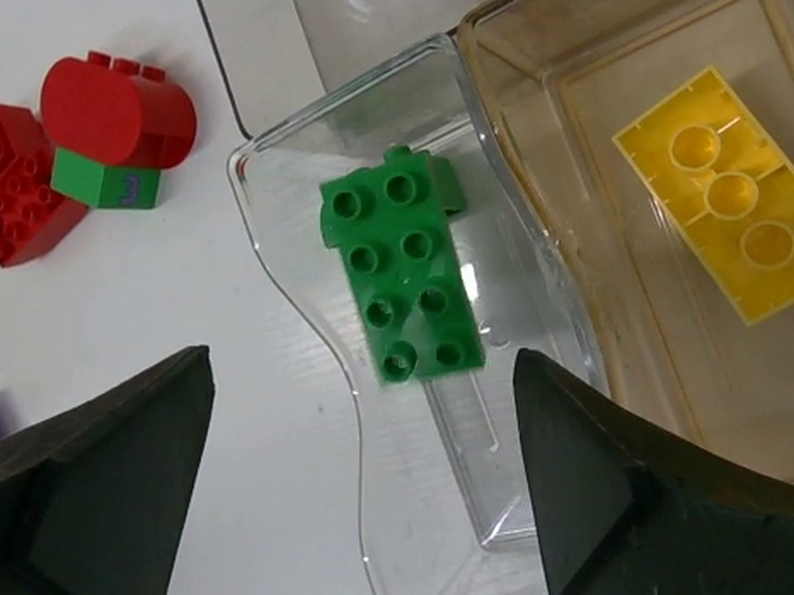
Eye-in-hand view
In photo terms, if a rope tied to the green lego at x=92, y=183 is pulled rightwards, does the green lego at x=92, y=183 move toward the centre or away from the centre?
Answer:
toward the centre
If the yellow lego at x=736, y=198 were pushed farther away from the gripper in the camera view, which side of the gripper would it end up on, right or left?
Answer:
right
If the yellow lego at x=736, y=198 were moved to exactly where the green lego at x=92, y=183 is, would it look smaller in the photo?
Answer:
yes
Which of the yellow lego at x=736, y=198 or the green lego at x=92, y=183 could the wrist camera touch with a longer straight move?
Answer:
the green lego
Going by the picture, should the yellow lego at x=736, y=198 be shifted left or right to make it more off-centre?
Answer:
right
